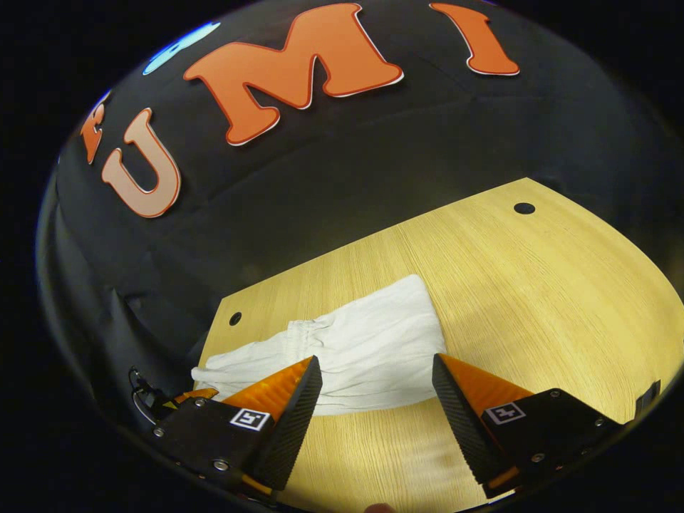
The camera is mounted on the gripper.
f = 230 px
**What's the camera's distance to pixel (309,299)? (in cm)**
51.8

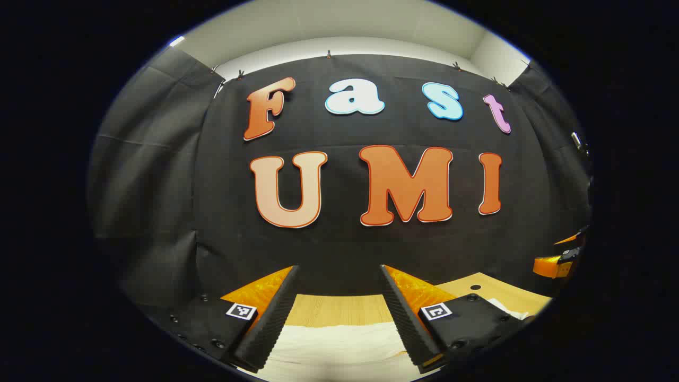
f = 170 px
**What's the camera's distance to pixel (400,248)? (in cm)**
56.4

